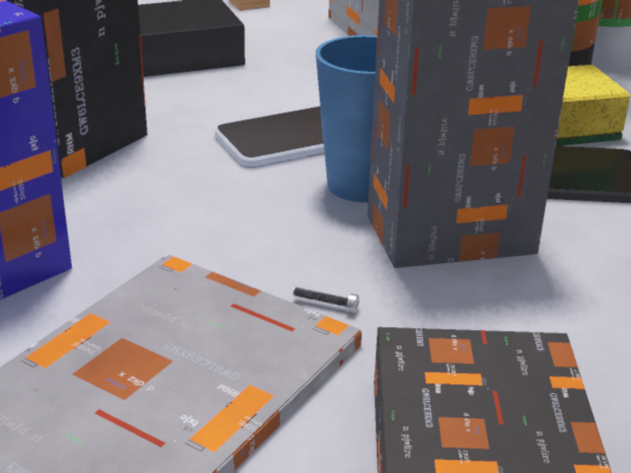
* **range to the bolt seen at (329, 299) (centimetres):** 58
* **Euclidean distance the spot at (225, 433) to the bolt seen at (329, 299) (centimetres):** 13
* **the spot at (26, 186) camera distance (centimetres):** 57
